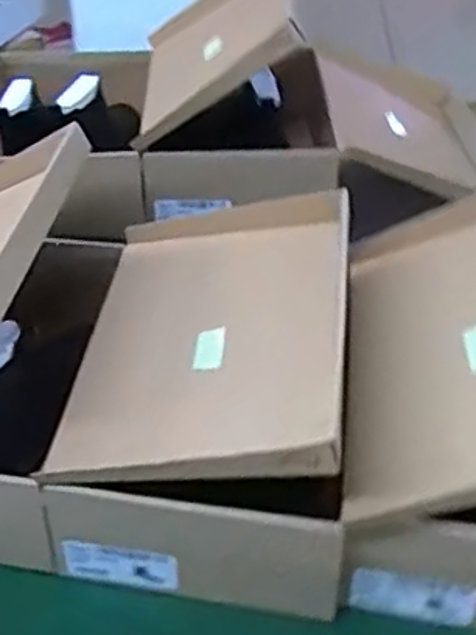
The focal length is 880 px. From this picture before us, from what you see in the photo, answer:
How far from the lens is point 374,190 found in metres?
1.321

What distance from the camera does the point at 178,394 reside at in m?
0.792

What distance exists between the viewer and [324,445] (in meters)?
0.669

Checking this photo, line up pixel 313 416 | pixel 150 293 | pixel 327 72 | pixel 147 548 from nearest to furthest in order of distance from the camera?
pixel 313 416, pixel 147 548, pixel 150 293, pixel 327 72

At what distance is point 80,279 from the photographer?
99.2cm

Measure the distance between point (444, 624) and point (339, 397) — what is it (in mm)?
230

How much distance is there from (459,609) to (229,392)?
0.866ft

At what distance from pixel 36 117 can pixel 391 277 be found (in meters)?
0.527

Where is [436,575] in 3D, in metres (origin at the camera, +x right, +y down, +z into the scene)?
(0.161, 0.209, 0.789)

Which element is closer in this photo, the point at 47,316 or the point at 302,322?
the point at 302,322

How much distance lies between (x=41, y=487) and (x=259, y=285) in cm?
27.3

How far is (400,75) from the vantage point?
4.646 feet

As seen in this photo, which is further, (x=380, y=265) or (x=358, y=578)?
(x=380, y=265)

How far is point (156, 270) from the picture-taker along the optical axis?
940 mm

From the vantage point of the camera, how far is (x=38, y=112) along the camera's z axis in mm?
1153

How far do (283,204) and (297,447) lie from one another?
1.151 feet

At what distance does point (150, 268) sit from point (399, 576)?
0.380 m

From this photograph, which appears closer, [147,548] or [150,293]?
[147,548]

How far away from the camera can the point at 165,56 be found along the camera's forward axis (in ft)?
4.300

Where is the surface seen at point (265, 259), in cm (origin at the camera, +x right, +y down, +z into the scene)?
(2.6, -5.9, 87.7)

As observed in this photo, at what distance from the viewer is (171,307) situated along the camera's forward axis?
0.871m

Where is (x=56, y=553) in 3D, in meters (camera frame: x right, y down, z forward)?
(-0.165, 0.210, 0.812)

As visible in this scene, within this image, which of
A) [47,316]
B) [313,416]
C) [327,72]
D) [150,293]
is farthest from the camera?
[327,72]
